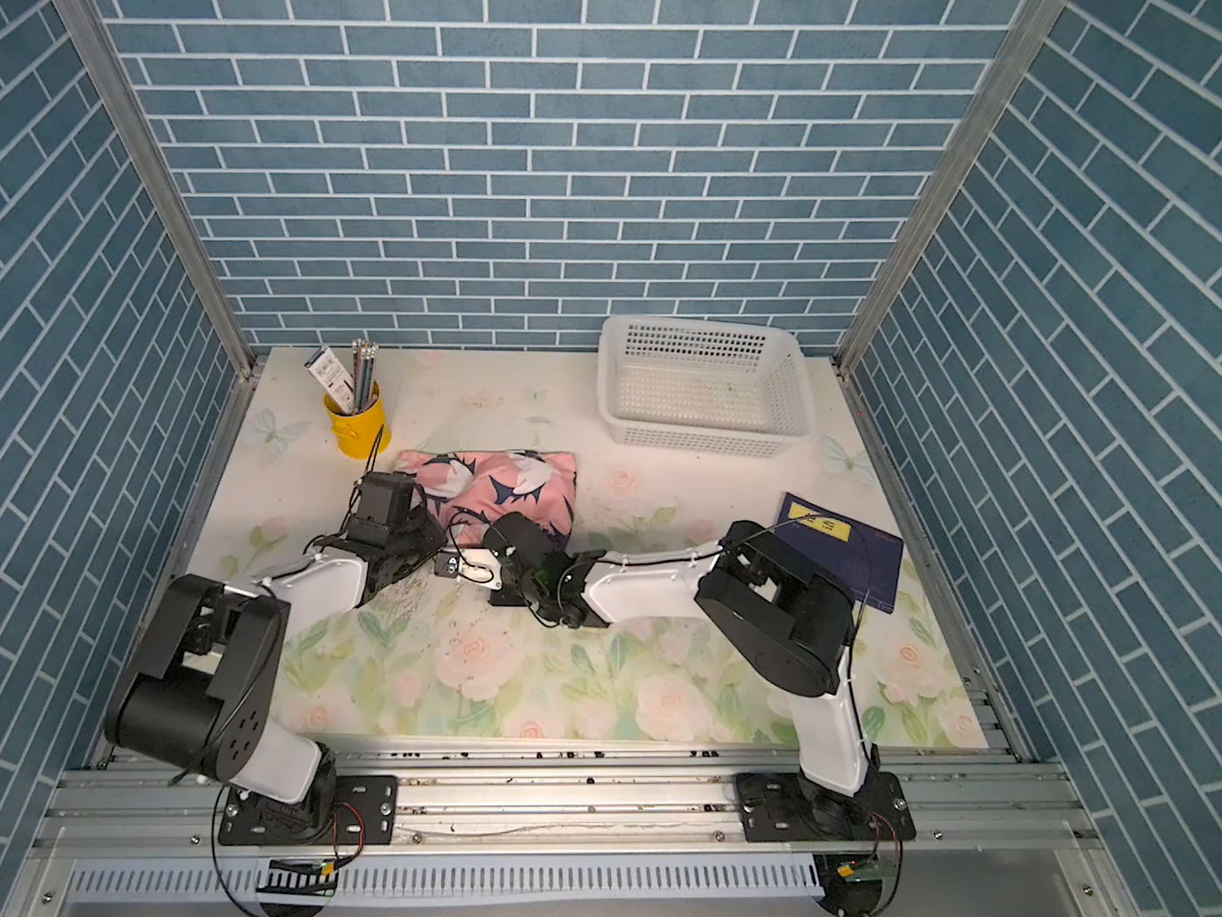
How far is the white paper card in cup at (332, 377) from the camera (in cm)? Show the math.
Edge pixels: (312, 351), (353, 403)
Real size ≈ 10.9 cm
Apparent size = √((353 - 312)² + (403 - 351)²) = 66 px
Focal length ≈ 630 px
Distance = focal length × real size / apparent size = 630 × 10.9 / 66 = 104.0 cm
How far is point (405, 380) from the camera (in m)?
1.199
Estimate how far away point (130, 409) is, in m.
0.910
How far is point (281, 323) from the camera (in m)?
1.210
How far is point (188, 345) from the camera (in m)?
1.078
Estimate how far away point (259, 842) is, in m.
0.726
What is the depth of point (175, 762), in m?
0.440
